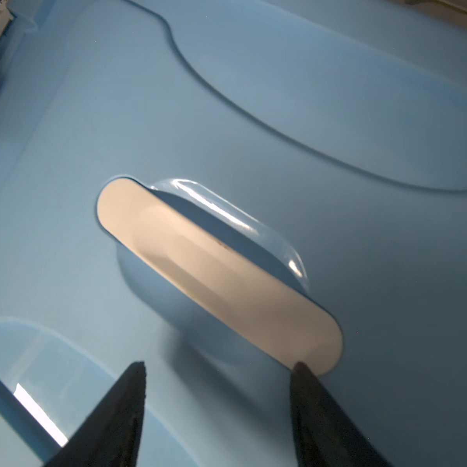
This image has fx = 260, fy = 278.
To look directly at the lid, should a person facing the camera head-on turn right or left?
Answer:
Left.
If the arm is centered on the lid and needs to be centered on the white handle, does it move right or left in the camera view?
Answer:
Left.
